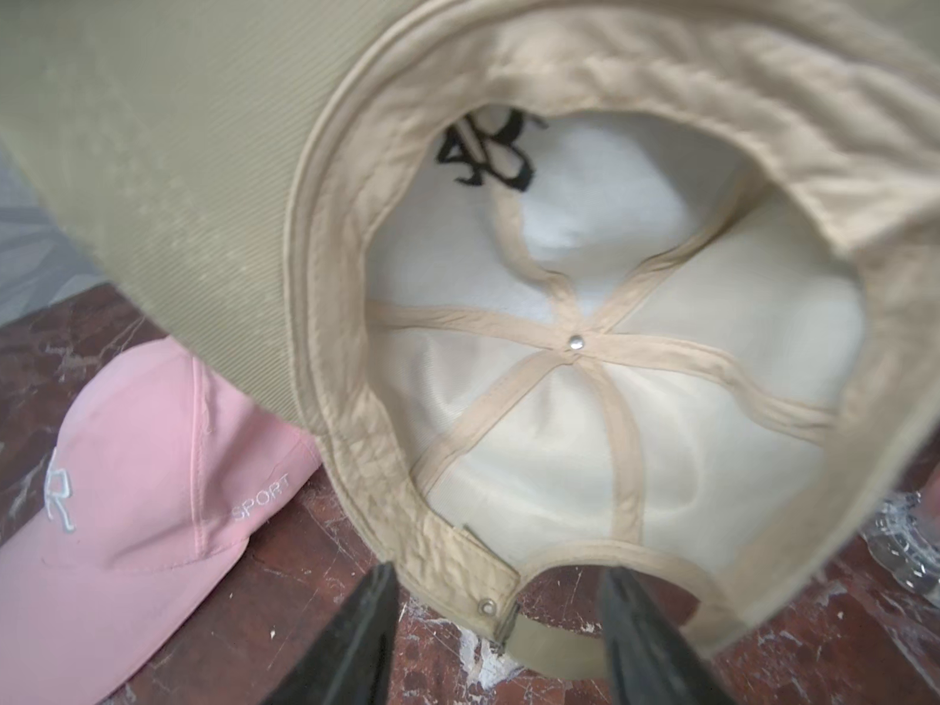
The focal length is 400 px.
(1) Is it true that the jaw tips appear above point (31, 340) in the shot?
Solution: No.
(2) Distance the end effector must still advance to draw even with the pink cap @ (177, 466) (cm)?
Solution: 14.2 centimetres.
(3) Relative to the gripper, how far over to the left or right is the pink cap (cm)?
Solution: Left 21.5 centimetres.
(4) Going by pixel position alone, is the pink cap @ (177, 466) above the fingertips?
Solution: Yes.
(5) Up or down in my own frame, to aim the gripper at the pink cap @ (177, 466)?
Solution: Down.
